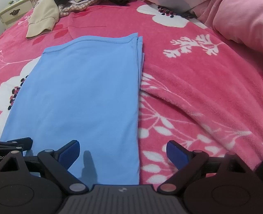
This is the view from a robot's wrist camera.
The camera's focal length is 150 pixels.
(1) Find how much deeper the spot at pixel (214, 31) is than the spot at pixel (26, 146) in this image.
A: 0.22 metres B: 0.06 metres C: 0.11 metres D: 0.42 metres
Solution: C
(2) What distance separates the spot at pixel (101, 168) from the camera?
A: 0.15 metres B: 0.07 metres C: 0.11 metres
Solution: A
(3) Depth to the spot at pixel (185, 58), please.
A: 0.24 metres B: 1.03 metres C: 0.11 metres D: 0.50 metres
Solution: A
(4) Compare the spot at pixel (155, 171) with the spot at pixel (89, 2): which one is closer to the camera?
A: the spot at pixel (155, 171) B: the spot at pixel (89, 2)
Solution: A
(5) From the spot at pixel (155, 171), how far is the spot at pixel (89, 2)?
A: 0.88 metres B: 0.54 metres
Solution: B
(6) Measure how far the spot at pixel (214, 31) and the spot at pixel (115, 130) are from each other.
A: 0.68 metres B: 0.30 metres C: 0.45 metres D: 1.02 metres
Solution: B
